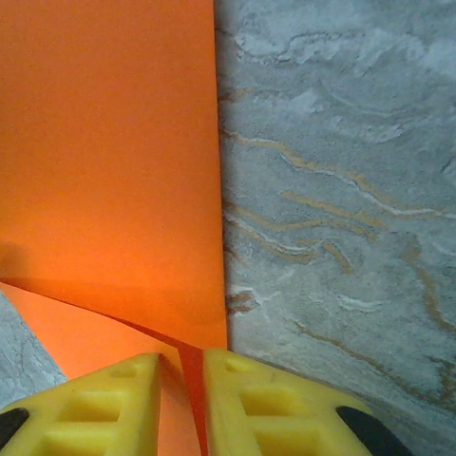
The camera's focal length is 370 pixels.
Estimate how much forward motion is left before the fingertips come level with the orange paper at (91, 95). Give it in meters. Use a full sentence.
In the pointing direction, the distance still to close between the jaws and the orange paper at (91, 95) is 0.050 meters.

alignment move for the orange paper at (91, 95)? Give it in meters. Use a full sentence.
Aligning the claw with the orange paper at (91, 95) in the gripper's frame takes 0.027 meters to the left and 0.060 meters up.

